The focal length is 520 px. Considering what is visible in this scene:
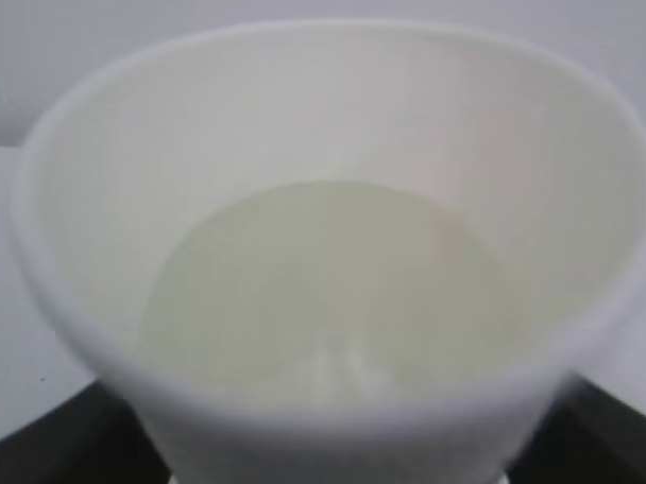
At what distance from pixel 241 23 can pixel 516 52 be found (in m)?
0.149

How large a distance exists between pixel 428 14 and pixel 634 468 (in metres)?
0.257

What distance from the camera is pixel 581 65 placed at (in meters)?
0.294

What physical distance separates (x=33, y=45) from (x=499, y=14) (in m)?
0.249

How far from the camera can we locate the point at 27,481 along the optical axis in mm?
62

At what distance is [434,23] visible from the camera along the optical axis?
27.7 cm

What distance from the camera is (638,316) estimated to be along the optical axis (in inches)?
8.22

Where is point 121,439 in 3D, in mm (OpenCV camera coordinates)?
(-29, 28, 76)

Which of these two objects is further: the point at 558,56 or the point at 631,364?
the point at 558,56

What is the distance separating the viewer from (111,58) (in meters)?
0.287

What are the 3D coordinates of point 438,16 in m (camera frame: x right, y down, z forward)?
(0.061, -0.119, 0.275)

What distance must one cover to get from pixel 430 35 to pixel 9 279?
23.1 centimetres

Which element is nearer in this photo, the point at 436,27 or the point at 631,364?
the point at 631,364

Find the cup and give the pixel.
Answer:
(327, 290)

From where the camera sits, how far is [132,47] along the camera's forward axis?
282mm

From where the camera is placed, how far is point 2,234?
0.744ft

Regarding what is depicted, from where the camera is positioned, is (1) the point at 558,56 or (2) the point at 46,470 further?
(1) the point at 558,56

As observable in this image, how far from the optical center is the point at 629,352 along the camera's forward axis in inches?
7.67
